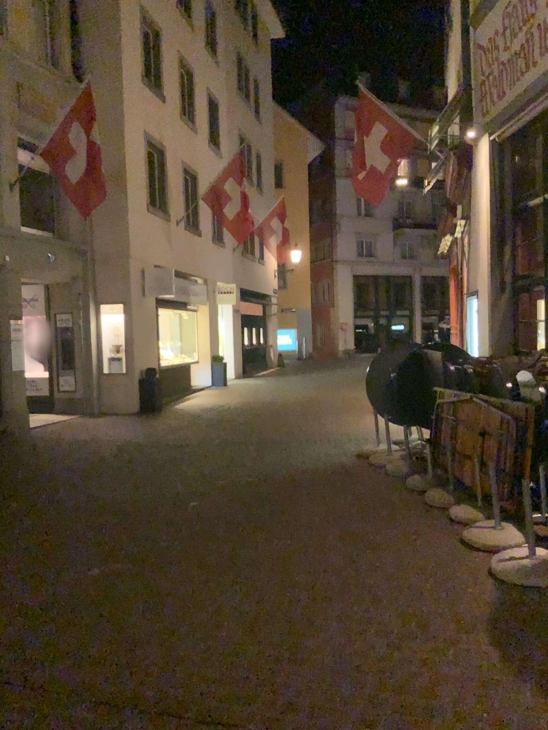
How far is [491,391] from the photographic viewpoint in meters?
4.73

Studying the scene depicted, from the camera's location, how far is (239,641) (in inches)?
120

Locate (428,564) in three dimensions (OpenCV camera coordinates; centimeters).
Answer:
(96, 128, 375)

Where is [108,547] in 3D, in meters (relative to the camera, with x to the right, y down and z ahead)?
(-1.24, 1.43, 4.59)

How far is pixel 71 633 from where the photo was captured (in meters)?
3.32

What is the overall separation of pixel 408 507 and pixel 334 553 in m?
1.06

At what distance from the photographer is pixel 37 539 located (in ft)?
16.2

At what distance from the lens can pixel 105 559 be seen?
4367 mm

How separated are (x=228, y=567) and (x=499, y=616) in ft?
5.66

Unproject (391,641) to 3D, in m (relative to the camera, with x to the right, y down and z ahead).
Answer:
(0.56, 1.35, 2.90)

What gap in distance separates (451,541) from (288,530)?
1.21 metres

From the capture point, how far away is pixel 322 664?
109 inches

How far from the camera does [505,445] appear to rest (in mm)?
4414

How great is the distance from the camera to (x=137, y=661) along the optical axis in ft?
9.71

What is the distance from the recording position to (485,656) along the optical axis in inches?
106
